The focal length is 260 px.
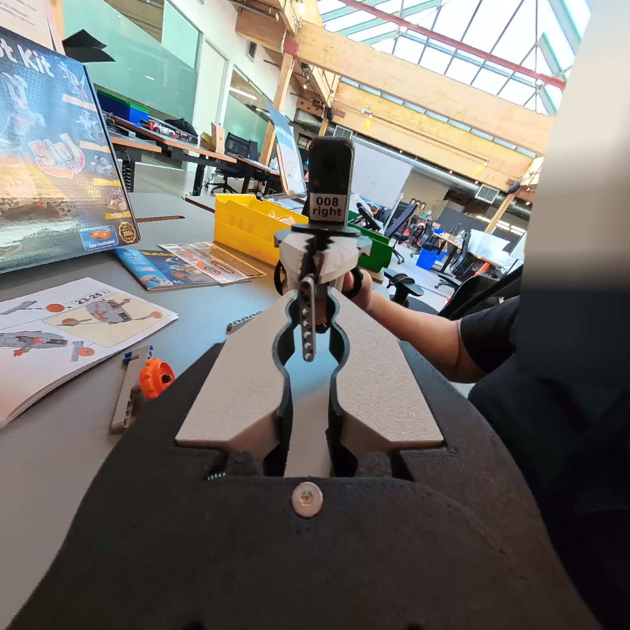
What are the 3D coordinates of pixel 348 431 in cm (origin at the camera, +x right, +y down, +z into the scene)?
(0.9, 3.1, 7.0)

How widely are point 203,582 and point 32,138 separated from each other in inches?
17.35

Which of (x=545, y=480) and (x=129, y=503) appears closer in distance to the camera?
(x=129, y=503)

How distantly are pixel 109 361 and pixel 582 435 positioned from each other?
0.40 m

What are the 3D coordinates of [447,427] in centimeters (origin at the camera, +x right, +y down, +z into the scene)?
(3.3, 2.8, 6.7)

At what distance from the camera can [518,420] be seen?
248mm

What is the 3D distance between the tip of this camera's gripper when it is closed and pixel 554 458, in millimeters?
236

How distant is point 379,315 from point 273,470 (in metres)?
0.23

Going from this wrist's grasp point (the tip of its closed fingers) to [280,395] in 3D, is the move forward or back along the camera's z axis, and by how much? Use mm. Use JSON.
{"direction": "back", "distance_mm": 77}

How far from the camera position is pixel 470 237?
12.662 ft

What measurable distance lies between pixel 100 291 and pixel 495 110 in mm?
6864

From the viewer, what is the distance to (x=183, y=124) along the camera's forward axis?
107.15 inches

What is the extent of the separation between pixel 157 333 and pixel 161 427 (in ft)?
0.89

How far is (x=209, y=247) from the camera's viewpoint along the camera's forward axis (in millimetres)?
578

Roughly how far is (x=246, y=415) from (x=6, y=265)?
0.36m

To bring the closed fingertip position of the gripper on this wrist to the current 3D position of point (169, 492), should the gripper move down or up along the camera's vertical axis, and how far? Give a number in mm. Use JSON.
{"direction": "down", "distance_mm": 51}

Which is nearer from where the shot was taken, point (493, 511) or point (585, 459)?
point (493, 511)

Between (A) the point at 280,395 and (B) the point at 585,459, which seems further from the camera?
(B) the point at 585,459

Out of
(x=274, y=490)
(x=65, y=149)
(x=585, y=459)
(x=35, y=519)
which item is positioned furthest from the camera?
(x=65, y=149)

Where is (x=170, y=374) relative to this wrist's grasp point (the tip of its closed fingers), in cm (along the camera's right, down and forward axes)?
(-13.0, 6.8, 8.5)

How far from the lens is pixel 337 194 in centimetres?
27.9

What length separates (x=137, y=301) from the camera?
333mm

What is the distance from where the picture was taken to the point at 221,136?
9.506 ft

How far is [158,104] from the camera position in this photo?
15.017 ft

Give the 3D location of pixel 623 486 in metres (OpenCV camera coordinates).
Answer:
(0.199, 0.111, 0.171)

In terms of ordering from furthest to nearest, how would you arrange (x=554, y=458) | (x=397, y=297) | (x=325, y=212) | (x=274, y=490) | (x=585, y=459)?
(x=397, y=297)
(x=325, y=212)
(x=554, y=458)
(x=585, y=459)
(x=274, y=490)

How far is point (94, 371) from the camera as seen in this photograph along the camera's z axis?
0.764ft
